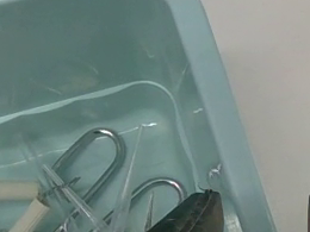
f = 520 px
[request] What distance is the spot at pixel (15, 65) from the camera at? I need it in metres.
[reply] Somewhere near 0.257 m.
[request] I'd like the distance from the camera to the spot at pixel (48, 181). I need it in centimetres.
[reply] Depth: 33.6 cm.
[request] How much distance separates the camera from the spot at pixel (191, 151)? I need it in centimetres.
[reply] I'd say 32.7 cm.
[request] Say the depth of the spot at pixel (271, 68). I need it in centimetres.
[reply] Roughly 34.5 cm from the viewpoint.
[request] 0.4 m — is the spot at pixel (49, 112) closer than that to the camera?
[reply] yes
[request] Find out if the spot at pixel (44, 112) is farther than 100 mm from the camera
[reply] yes
